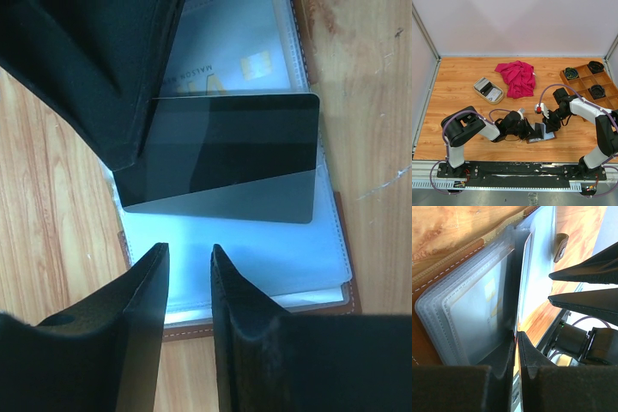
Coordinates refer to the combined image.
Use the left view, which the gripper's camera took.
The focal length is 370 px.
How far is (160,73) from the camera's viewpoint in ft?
0.415

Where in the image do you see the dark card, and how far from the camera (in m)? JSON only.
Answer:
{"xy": [227, 155], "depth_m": 0.148}

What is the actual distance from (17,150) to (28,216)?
0.118ft

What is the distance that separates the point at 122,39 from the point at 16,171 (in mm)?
116

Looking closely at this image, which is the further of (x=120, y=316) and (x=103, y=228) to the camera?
(x=103, y=228)

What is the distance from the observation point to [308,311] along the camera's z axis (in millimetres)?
167

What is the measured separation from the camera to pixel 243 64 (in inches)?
5.60

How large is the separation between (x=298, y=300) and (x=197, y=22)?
0.124 meters

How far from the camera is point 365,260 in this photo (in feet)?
0.515

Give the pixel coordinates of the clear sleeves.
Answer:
(254,249)

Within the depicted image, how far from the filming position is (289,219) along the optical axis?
0.509 feet

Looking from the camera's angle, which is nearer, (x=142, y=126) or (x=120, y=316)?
(x=120, y=316)

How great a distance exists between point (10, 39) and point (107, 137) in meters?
0.044

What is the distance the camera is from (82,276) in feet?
0.652

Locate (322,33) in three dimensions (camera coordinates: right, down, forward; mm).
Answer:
(45, -67, 143)

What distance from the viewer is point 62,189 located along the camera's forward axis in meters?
0.190

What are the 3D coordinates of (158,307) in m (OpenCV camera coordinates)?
(-0.015, 0.033, 0.119)

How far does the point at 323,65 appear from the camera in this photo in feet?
0.476

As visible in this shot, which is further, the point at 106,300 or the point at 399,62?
the point at 399,62
